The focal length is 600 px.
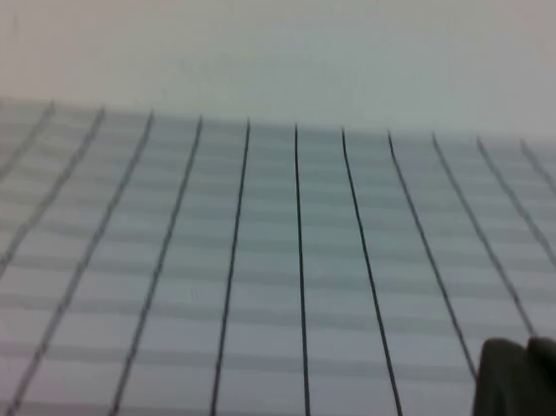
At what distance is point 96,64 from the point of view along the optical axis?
559 mm

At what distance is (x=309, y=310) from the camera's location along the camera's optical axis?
0.380 metres

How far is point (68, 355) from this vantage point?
0.325 m

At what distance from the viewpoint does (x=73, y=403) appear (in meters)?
0.299

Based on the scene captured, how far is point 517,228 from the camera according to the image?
1.626 ft

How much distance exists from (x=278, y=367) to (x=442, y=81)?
14.23 inches

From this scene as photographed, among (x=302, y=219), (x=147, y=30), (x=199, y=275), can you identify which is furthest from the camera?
(x=147, y=30)

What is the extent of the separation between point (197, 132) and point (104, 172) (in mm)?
113

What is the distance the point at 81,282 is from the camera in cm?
37.7

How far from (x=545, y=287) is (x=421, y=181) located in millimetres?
155

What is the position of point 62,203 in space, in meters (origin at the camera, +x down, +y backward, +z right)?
(-0.003, -0.451, -0.160)

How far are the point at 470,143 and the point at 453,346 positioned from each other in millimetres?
315

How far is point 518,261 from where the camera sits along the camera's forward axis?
0.454 meters

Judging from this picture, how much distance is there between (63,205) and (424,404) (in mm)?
290

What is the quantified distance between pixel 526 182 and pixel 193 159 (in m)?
0.311

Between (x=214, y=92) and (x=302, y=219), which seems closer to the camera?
(x=302, y=219)

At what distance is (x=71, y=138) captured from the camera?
539 mm

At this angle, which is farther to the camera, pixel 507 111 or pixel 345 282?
pixel 507 111

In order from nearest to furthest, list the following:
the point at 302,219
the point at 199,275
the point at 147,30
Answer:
1. the point at 199,275
2. the point at 302,219
3. the point at 147,30

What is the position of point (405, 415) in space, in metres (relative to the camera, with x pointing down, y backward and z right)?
(0.111, -0.317, 0.068)

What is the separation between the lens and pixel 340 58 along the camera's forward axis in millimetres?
564

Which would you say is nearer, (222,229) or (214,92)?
(222,229)

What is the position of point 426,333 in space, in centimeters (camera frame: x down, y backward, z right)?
(7.9, -37.4, 9.3)
